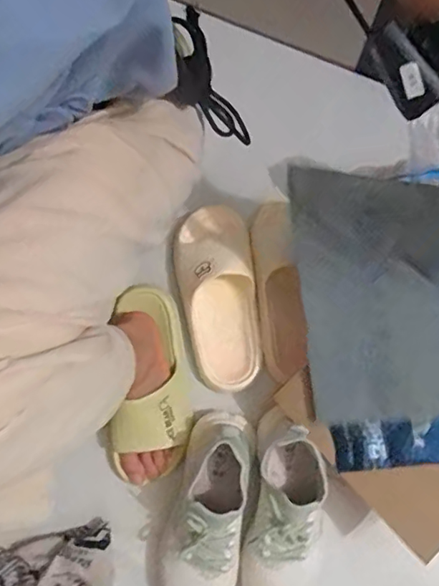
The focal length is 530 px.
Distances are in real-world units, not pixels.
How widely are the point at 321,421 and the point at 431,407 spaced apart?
12.9 cm

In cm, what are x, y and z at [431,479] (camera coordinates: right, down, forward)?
(24.2, 21.3, 60.4)

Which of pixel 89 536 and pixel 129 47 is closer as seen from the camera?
pixel 129 47

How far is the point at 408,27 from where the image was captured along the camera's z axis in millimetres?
400

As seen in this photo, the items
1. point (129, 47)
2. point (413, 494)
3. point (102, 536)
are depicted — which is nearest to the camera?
point (129, 47)

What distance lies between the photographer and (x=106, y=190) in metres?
0.393

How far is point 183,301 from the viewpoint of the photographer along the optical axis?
757 mm

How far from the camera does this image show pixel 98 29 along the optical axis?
0.833ft

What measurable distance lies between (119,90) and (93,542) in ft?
1.798

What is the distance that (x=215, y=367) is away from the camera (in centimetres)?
74.2

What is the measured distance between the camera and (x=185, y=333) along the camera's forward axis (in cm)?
75.2

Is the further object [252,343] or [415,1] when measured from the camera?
[252,343]

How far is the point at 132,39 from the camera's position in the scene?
13.19 inches

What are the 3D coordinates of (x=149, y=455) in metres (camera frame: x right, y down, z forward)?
(-0.093, 0.215, 0.698)

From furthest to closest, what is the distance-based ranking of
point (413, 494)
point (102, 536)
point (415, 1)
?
point (102, 536), point (413, 494), point (415, 1)

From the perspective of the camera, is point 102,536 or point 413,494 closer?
point 413,494

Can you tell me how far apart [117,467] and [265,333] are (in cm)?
27.2

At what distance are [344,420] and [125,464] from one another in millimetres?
293

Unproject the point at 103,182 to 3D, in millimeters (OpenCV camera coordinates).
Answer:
(-86, -82, 394)

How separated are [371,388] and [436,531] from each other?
170mm

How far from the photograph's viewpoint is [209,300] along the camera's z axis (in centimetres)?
75.8

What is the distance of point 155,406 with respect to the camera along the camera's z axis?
0.666 meters

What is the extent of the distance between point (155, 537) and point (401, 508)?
1.040 feet
